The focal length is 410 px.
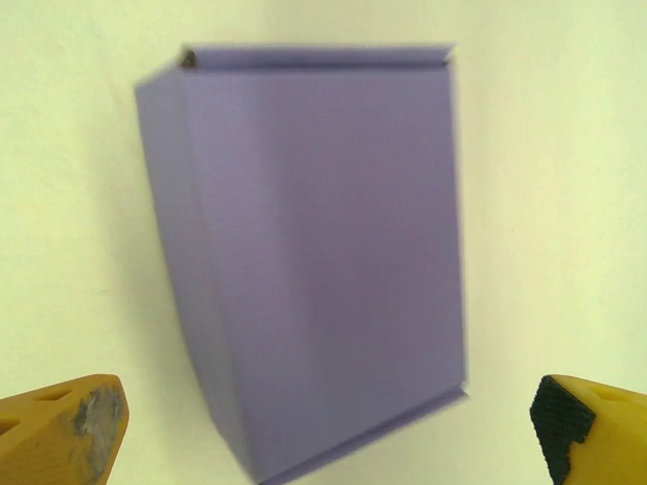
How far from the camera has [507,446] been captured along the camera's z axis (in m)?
0.284

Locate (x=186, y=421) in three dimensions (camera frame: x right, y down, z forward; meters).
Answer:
(-0.058, 0.076, 0.172)

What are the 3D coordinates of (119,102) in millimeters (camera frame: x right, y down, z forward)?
(-74, -50, 147)

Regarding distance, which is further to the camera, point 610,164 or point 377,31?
point 610,164

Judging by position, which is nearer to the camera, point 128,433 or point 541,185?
point 128,433

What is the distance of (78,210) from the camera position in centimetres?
14.5

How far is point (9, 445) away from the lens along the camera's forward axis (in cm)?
6.4

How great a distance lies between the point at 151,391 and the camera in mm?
164

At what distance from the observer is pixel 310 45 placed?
0.175 meters

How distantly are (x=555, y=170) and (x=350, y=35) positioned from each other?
17.4 cm

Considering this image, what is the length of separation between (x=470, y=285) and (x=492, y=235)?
34mm

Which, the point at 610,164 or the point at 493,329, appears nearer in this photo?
the point at 493,329

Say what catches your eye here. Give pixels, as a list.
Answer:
- paper box [314, 267]

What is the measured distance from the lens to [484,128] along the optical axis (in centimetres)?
23.6

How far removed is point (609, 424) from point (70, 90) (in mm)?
174

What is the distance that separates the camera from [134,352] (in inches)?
6.26

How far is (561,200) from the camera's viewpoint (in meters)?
0.281

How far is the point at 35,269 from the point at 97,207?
0.029m
